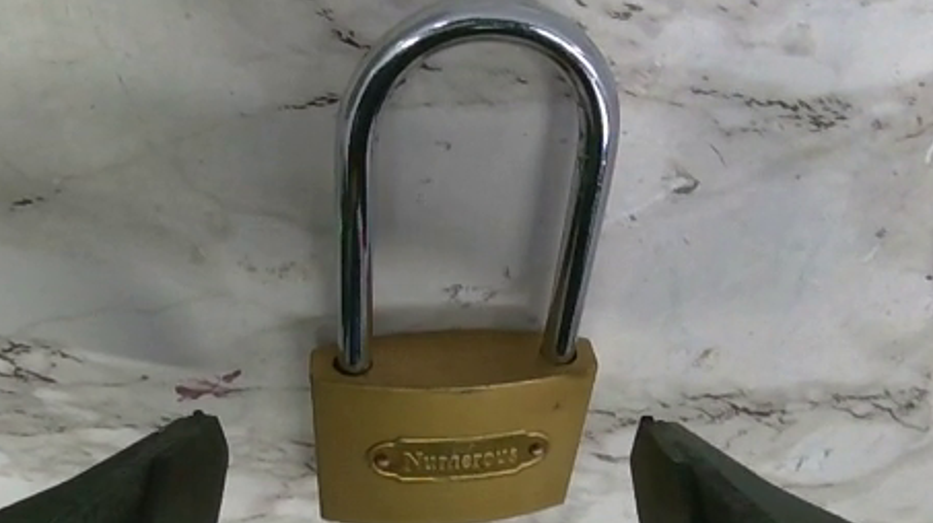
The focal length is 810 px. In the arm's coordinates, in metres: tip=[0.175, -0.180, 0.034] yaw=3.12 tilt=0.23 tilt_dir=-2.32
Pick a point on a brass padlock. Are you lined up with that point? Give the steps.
Brass padlock: pixel (443, 429)
Going straight down, the gripper lands at: (419, 395)
Error right in the image ≈ 0.004 m
Error up in the image ≈ -0.010 m
Image right, in the arm's axes = (cos(yaw), sin(yaw)) = (cos(3.12), sin(3.12)) = (-1.000, 0.022)
Image up, in the arm's axes = (-sin(yaw), cos(yaw)) = (-0.022, -1.000)
Move = error right * image right + error up * image up = 0.004 * (-1.000, 0.022) + (-0.010) * (-0.022, -1.000) = (-0.004, 0.010) m
Goal = tip + move = (0.175, -0.180) + (-0.004, 0.010) = (0.171, -0.170) m
Length of the move = sqrt((-0.004)^2 + 0.010^2) = 0.011 m
Lined up (within 0.02 m)? 0.011 < 0.02, so yes
